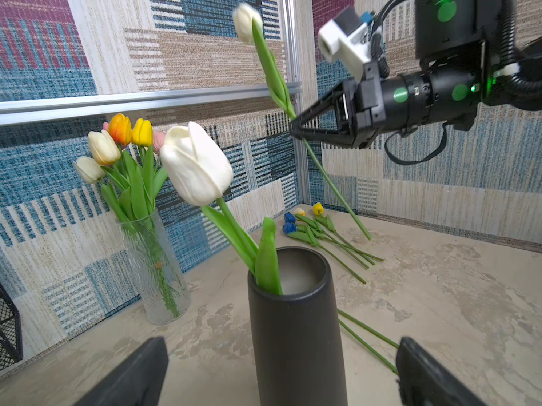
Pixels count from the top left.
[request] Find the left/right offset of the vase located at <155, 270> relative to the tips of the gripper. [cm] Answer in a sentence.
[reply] The left/right gap between the gripper fingers and the vase located at <155, 270> measures 21.9 cm left.
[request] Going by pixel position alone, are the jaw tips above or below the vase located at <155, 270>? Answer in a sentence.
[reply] In the photo, the jaw tips are below the vase located at <155, 270>.
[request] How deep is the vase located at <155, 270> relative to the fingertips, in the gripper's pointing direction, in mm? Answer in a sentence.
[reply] Looking down the gripper's axis, the fingertips are behind the vase located at <155, 270> by 292 mm.
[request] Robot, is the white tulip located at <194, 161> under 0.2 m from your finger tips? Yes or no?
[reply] yes
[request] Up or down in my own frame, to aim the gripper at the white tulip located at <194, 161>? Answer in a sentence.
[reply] To aim directly at the white tulip located at <194, 161>, the end effector must shift, in its own frame, up.
